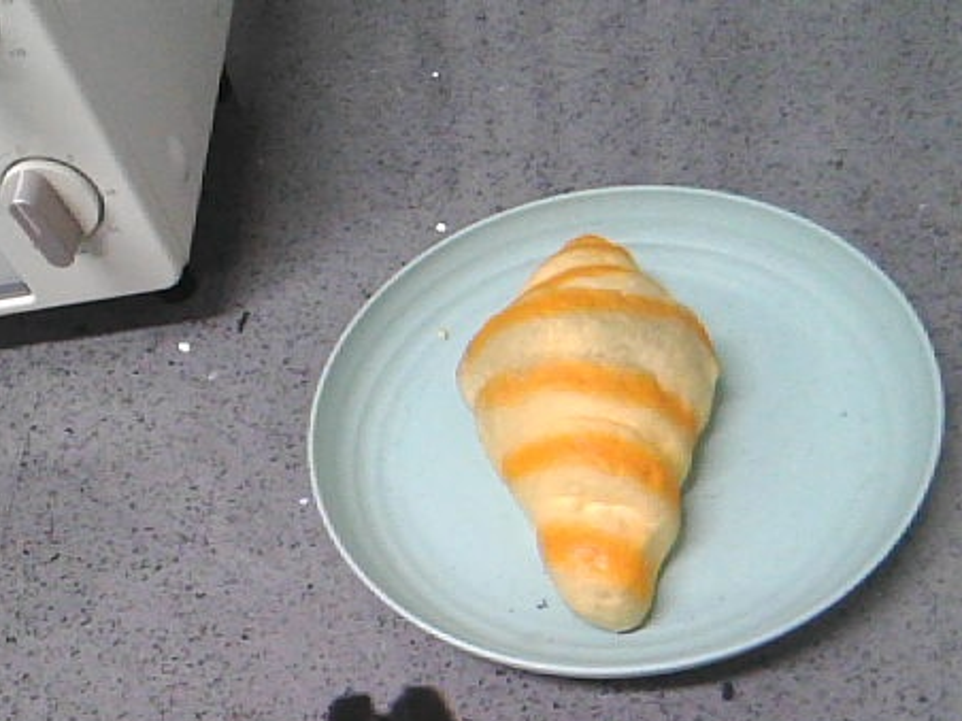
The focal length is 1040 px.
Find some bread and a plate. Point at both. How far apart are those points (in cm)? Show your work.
Bread: at (588, 381), depth ≈ 32.1 cm
Plate: at (816, 458), depth ≈ 33.6 cm
Offset in the image plane ≈ 7.9 cm
Depth offset = 33.6 - 32.1 = 1.5 cm
Total distance = sqrt(offset in the image plane^2 + depth offset^2) = sqrt(7.9^2 + 1.5^2) = 8.0 cm
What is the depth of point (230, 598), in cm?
36.3
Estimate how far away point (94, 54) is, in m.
0.362
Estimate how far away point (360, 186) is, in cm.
47.9
